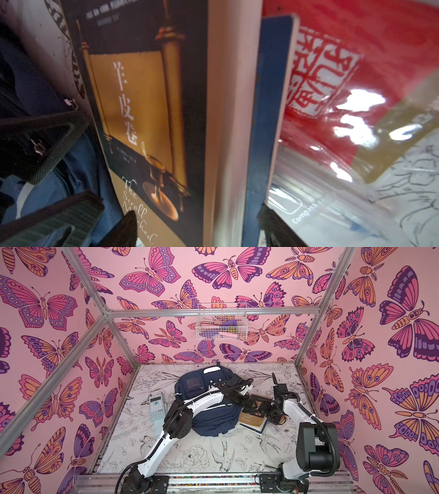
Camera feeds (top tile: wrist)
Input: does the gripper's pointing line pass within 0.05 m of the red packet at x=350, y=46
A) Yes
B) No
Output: B)
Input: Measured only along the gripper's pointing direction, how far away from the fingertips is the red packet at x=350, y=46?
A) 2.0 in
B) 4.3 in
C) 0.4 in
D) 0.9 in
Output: D)
